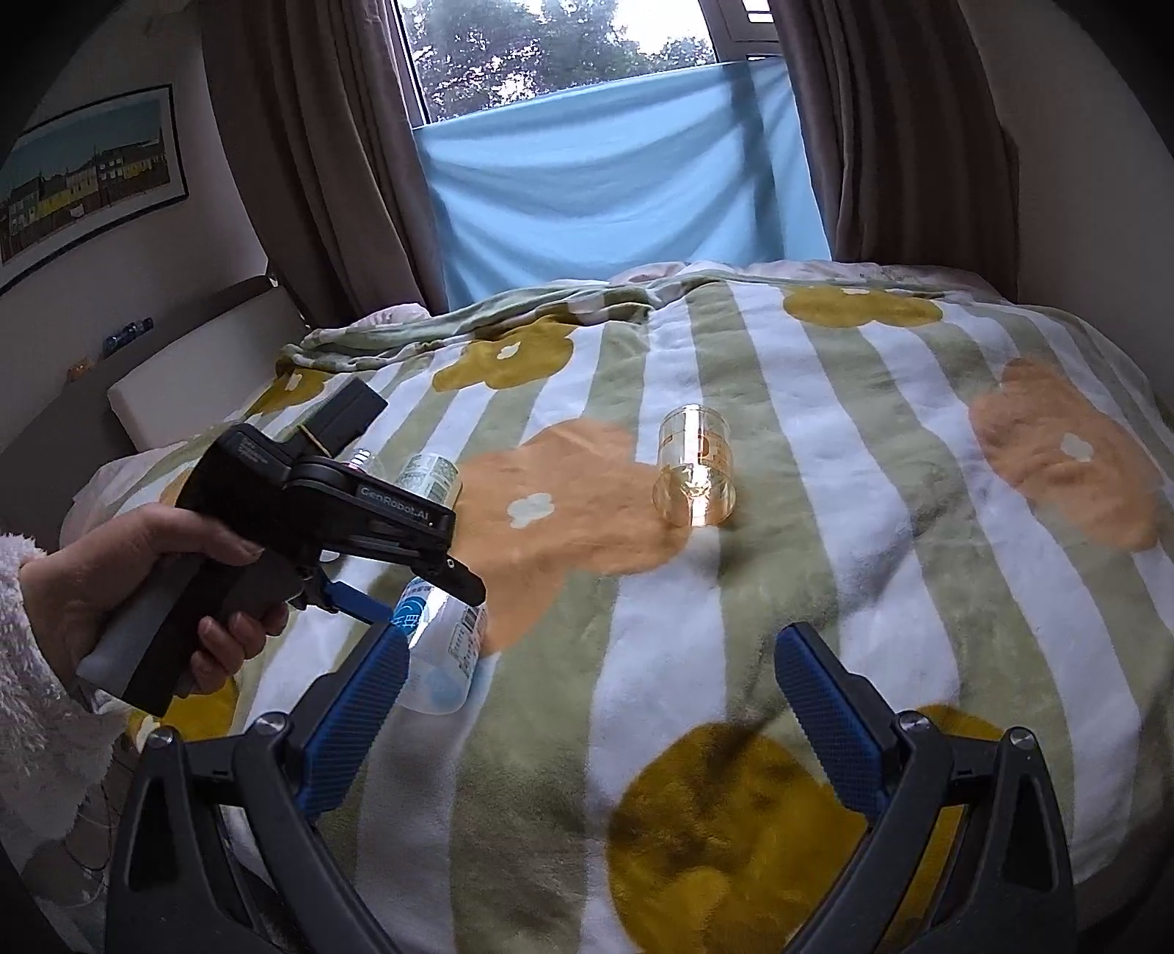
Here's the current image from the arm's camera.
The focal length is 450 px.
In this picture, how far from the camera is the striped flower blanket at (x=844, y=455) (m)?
0.338 metres.
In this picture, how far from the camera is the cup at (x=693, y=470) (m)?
0.303 metres.
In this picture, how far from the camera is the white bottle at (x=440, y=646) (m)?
0.233 metres.
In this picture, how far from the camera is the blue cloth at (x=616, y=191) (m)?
0.983 metres.
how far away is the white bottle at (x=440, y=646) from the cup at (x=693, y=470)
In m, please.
0.198 metres.
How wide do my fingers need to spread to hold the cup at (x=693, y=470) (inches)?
2.1 inches.
